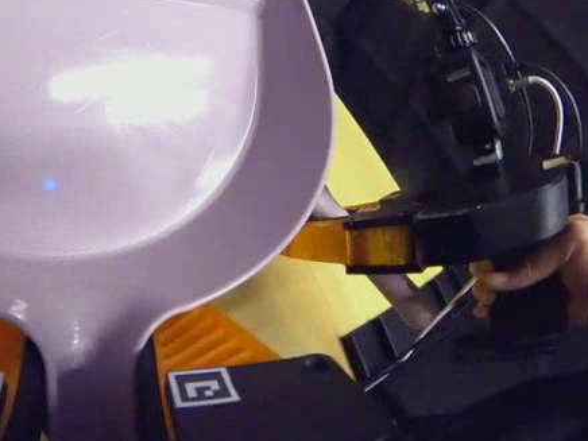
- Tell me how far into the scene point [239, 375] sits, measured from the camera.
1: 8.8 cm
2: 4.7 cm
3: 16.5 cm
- 1
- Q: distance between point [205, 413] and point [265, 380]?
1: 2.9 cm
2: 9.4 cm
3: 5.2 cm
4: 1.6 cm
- 4
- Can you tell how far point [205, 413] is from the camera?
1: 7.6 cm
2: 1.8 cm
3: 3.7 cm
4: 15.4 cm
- 1
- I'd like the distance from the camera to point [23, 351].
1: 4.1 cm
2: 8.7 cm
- 2
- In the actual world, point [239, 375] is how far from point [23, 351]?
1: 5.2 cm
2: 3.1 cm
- 1
